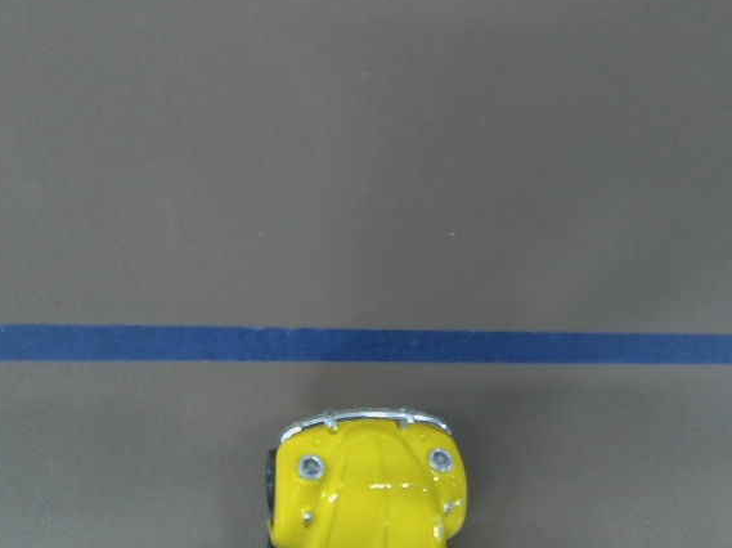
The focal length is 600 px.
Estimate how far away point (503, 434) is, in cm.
18.3
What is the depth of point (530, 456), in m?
0.19
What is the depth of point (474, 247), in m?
0.17
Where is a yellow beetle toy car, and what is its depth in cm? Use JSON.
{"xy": [364, 484], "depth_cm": 13.6}
